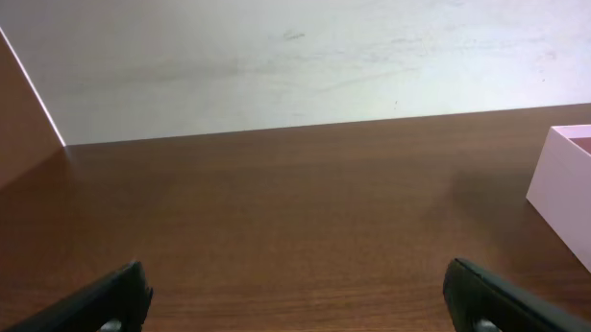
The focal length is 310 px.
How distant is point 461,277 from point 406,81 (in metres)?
0.548

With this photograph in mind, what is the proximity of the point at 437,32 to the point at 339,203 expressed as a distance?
0.360 meters

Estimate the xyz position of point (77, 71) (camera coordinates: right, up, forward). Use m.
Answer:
(-0.420, 0.182, 0.602)

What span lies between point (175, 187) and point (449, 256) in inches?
15.12

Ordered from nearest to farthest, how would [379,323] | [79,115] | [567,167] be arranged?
[379,323]
[567,167]
[79,115]

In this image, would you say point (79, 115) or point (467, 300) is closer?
point (467, 300)

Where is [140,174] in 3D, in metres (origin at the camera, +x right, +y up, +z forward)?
(-0.263, -0.014, 0.532)

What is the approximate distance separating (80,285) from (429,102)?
604 millimetres

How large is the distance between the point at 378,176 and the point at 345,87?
0.218 metres

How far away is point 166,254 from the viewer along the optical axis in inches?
13.96

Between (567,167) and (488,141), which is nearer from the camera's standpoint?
(567,167)

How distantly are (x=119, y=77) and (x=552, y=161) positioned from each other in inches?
27.13

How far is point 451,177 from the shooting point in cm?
42.0

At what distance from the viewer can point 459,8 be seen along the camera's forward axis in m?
0.508

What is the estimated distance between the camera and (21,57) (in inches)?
23.46

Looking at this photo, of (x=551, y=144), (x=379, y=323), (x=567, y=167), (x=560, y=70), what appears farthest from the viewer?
(x=560, y=70)

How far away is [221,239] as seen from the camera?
366 millimetres

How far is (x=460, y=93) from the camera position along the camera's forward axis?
58.1cm

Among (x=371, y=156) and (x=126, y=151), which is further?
(x=126, y=151)

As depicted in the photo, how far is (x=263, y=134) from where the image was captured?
2.013 feet

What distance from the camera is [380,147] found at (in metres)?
0.517

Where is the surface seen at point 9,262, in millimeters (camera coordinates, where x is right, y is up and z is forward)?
(-343, -116, 375)

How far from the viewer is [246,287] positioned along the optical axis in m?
0.303
